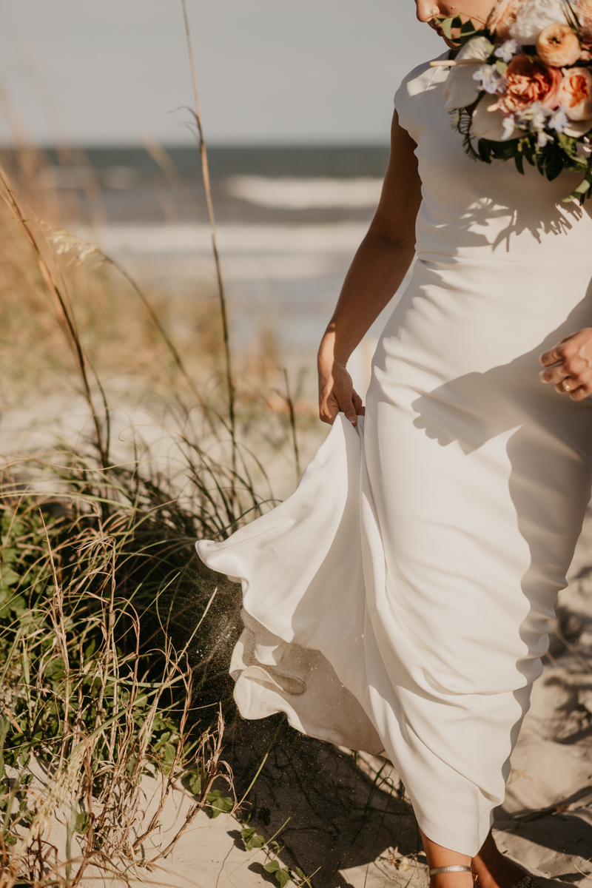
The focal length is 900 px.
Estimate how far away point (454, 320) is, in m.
1.51
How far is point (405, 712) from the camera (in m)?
1.49
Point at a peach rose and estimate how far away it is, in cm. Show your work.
Position in the image: (530, 84)
Edge pixels: (496, 103), (560, 71)
Span in pixels = sqrt((560 - 496)^2 + (103 - 71)^2) = 72 px
Physical span: about 10.5 cm
Distance from the camera = focal length * physical span / span in pixels = 900 * 10.5 / 72 = 131.2 cm
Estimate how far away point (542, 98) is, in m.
1.31
